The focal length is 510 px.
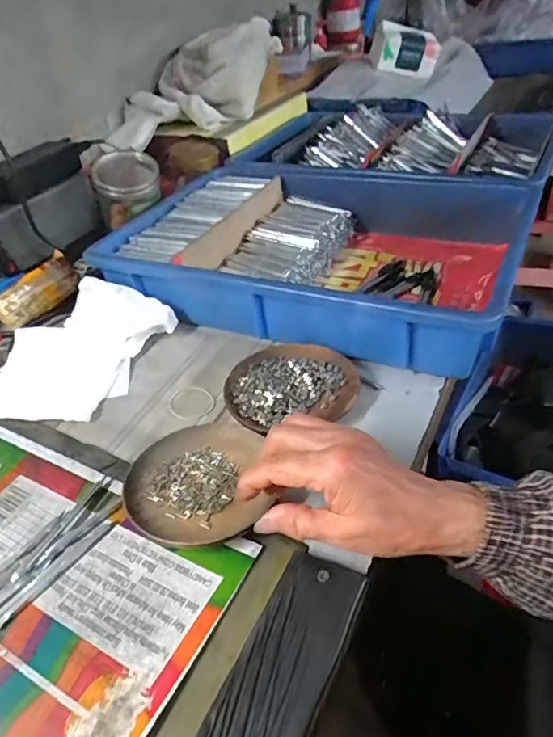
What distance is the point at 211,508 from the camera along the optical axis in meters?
0.36

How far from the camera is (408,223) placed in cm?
69.2

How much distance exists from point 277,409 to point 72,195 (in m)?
0.45

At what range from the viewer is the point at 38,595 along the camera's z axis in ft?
1.09

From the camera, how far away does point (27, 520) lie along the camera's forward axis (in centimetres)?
38.3

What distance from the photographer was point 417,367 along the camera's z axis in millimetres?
465

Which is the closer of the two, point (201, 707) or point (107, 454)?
point (201, 707)

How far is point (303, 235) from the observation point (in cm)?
61.9

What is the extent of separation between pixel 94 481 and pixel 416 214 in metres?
0.51

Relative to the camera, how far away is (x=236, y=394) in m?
0.45

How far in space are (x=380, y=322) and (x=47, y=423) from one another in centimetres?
31.2

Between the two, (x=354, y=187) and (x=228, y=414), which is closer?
(x=228, y=414)

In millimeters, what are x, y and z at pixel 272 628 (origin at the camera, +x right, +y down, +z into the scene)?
(-2, 151, 295)

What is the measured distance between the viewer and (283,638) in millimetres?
288

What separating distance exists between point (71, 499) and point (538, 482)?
0.33 meters

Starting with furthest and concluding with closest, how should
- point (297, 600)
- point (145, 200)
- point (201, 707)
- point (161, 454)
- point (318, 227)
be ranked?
1. point (145, 200)
2. point (318, 227)
3. point (161, 454)
4. point (297, 600)
5. point (201, 707)

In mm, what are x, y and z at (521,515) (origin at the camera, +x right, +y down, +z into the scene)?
(144, 87, 300)

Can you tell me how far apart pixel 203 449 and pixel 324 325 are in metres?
0.16

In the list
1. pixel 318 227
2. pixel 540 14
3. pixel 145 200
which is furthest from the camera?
pixel 540 14

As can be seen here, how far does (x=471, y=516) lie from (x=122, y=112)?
83.5cm

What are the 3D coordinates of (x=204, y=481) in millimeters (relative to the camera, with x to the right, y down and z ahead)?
(-54, 86, 386)

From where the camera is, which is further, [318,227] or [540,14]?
[540,14]

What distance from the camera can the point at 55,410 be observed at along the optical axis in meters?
0.48
